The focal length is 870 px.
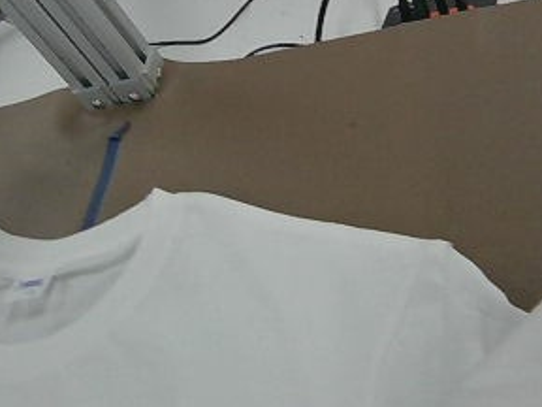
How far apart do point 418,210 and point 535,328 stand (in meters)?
0.235

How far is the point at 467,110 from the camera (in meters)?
0.501

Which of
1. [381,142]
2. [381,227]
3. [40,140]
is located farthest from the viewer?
[40,140]

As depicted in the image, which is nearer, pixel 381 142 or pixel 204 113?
pixel 381 142

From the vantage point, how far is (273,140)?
0.555m

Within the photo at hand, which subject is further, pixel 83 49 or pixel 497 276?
pixel 83 49

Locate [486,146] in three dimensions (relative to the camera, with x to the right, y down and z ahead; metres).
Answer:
(0.120, -0.032, 0.480)

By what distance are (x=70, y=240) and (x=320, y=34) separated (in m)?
0.301

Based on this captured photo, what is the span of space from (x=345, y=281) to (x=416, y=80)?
141 millimetres

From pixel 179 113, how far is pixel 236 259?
0.142m

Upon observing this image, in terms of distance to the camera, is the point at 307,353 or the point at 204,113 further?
the point at 204,113

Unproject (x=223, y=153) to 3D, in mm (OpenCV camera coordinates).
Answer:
(-31, -33, 569)

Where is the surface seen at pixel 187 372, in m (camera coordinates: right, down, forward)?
(-0.045, 0.090, 0.485)

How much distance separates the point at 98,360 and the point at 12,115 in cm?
26.7

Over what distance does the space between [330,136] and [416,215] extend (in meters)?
0.089

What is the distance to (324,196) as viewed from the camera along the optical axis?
0.512m

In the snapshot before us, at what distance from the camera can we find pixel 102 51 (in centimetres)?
59.7

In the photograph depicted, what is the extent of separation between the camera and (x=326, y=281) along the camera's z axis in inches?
18.81

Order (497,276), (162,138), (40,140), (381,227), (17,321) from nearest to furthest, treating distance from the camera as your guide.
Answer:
(497,276) < (381,227) < (17,321) < (162,138) < (40,140)

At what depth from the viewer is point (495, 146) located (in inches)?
18.80

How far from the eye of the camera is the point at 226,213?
0.537 meters

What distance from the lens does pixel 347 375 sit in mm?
440

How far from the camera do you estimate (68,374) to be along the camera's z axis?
521 mm
